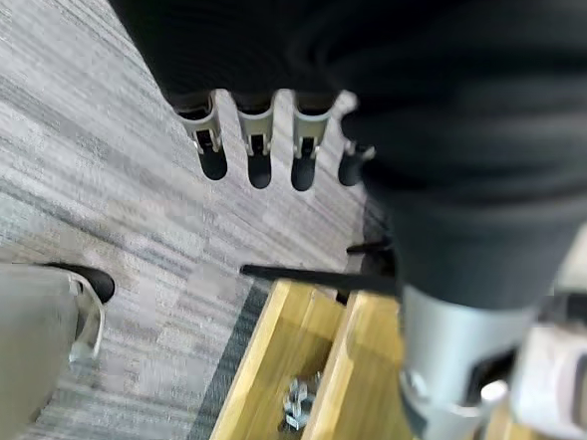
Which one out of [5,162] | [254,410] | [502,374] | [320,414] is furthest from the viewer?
[254,410]

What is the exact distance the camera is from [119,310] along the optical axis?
20.26 inches

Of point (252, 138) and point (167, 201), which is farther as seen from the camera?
point (167, 201)

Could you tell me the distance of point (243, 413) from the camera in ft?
1.670

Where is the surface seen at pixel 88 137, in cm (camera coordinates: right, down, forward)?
(-31.9, -12.7, 50.7)

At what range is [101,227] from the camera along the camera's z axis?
50.8cm

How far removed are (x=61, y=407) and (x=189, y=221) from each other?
0.341 m

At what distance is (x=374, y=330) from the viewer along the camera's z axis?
16.73 inches

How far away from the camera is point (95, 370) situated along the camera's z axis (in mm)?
491

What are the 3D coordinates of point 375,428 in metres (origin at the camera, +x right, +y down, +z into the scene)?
(0.113, 0.289, 0.411)

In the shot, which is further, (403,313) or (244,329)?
(244,329)

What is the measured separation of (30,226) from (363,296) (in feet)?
1.587

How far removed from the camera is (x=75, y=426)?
471 mm

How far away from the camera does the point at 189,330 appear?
574 mm

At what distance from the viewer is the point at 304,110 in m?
0.125

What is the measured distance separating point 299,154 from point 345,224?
676 mm

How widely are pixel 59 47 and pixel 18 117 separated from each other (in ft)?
0.411

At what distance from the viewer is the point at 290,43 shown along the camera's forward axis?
64 millimetres

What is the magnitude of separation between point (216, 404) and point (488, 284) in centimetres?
67.1

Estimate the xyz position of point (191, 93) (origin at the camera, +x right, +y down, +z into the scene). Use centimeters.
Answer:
(-2.9, -3.7, 9.3)

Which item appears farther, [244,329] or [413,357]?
[244,329]

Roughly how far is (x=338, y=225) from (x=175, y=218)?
404mm

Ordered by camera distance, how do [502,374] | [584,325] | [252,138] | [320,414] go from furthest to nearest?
[320,414] → [584,325] → [252,138] → [502,374]
